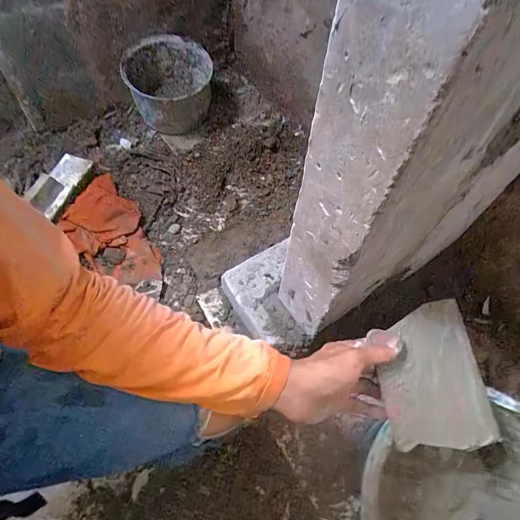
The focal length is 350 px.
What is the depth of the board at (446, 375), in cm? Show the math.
Edge pixels: (425, 303), (472, 449)
Actual span ≈ 18.5 cm
Span in the image = √((472 - 425)² + (449 - 303)²) = 153 px
Depth = focal length · actual span / span in the image = 350 · 18.5 / 153 = 42.3 cm
